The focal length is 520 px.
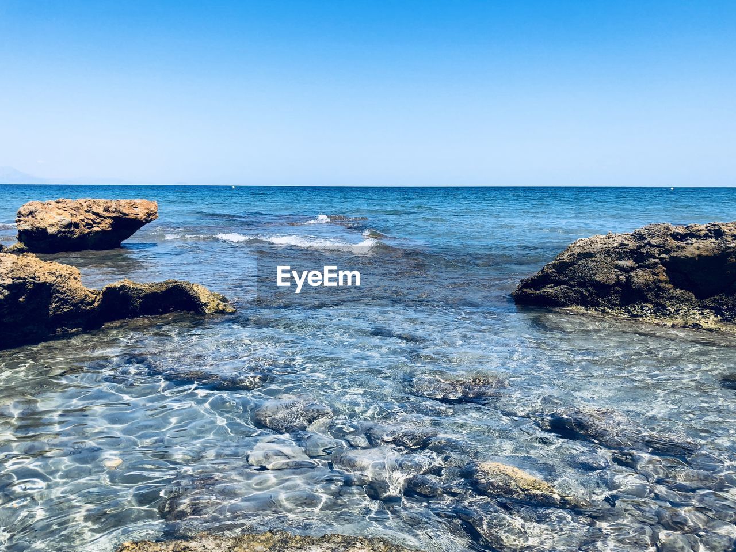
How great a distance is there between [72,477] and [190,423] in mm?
1054

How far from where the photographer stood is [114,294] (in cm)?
787

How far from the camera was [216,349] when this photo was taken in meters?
6.70

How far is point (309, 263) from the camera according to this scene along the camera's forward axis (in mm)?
14491

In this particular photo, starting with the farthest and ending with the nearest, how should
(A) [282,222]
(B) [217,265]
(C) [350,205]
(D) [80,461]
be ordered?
(C) [350,205] > (A) [282,222] > (B) [217,265] > (D) [80,461]

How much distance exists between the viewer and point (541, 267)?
13.7 metres

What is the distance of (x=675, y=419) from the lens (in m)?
4.72

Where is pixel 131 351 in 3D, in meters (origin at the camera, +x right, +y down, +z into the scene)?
(-2.99, 0.96, 6.54)

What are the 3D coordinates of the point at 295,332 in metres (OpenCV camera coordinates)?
(-1.06, 0.82, 7.55)

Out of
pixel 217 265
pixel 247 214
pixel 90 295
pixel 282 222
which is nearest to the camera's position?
pixel 90 295

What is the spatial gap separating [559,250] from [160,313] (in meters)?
12.9

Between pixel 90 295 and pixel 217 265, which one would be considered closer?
pixel 90 295

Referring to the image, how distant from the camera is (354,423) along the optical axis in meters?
4.66

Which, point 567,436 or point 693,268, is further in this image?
point 693,268

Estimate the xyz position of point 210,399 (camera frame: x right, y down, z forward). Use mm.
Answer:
(-1569, 1230, 5171)

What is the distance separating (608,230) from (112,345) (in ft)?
70.9

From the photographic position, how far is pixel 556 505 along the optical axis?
348 cm

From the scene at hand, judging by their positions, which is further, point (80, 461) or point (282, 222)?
point (282, 222)

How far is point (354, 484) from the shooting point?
3727mm

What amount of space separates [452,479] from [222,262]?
38.0 ft

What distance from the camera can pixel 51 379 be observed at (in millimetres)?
5545

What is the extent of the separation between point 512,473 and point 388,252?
42.3 feet

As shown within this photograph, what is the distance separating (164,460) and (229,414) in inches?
35.0
